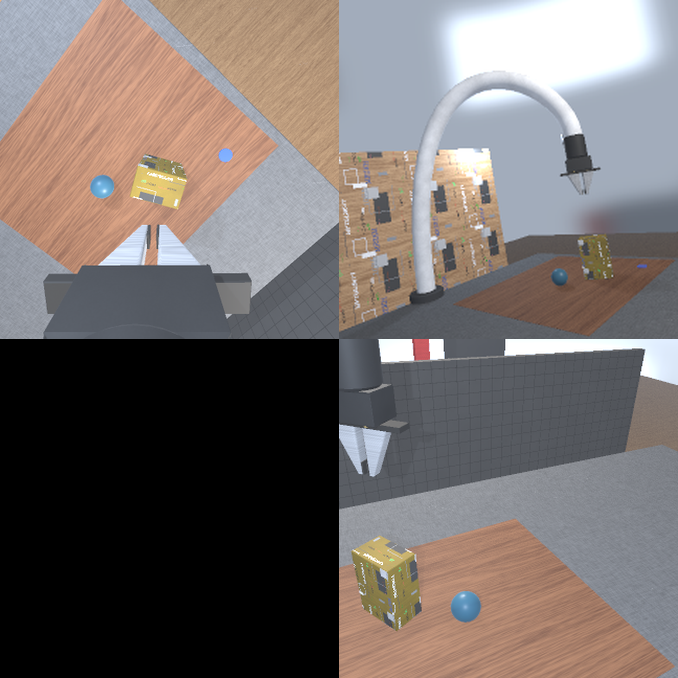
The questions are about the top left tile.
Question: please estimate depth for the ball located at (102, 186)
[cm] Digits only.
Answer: 32.7

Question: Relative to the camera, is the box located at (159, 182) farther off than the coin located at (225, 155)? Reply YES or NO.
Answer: NO

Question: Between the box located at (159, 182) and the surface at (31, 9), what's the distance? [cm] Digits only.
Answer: 34.1

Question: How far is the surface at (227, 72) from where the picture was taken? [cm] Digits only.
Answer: 104.6

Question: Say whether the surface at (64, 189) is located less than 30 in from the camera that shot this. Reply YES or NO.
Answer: YES

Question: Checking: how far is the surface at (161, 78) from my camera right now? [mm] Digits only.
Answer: 324

